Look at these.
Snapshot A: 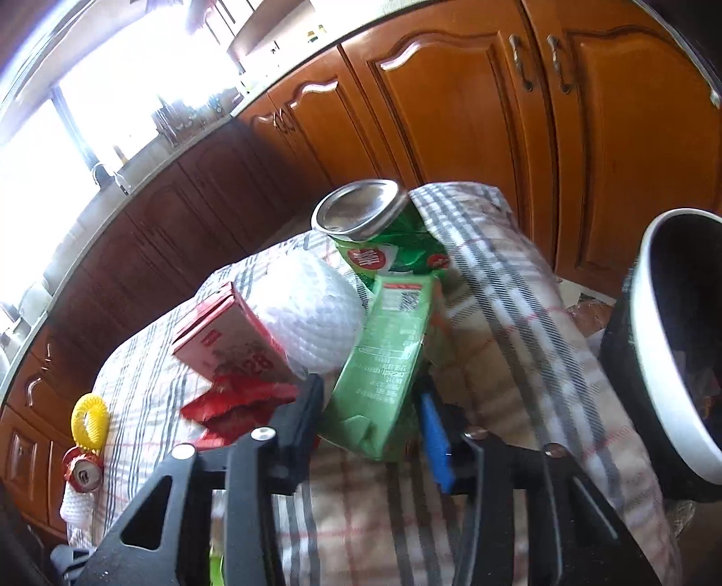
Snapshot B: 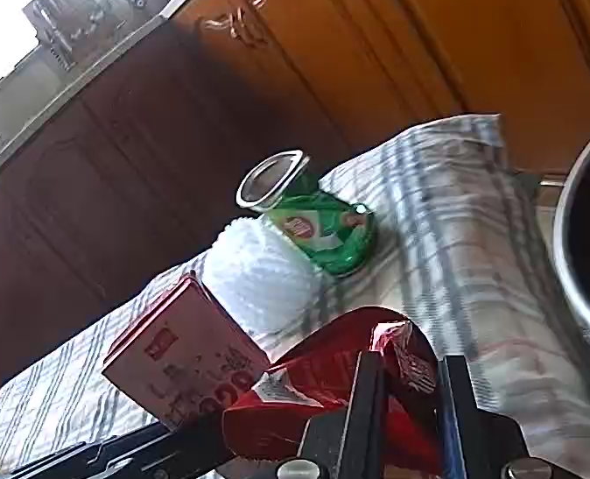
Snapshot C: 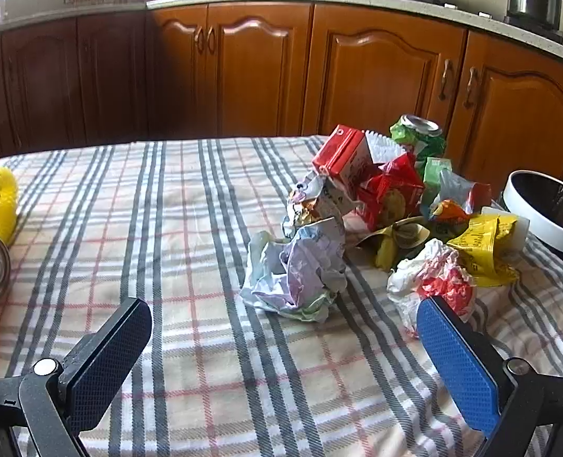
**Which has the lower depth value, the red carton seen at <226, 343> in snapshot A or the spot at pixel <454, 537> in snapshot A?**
spot at pixel <454, 537> in snapshot A

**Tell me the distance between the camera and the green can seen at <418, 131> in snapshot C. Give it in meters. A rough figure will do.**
0.36

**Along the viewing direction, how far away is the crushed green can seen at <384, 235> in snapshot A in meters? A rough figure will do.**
0.12

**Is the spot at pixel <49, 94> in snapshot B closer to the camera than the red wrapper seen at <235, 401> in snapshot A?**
nope

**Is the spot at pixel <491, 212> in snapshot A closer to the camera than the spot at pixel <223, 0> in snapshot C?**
yep

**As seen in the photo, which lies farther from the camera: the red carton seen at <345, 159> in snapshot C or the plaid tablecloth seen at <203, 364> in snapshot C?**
red carton

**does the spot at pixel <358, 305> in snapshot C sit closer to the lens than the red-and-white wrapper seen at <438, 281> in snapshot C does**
nope

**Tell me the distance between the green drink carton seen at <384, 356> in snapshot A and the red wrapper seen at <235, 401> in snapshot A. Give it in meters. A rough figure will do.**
0.07

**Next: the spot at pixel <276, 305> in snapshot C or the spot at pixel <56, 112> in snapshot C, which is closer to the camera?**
spot at pixel <276, 305> in snapshot C

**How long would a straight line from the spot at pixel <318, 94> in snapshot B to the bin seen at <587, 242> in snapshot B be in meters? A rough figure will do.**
1.06

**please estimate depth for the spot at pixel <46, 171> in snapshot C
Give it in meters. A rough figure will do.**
0.35

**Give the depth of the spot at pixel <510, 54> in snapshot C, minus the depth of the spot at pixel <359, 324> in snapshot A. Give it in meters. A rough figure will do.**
0.39

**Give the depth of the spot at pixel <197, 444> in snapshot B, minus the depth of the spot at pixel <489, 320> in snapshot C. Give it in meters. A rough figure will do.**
-0.03

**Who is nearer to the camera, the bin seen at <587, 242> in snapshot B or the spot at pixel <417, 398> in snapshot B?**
spot at pixel <417, 398> in snapshot B

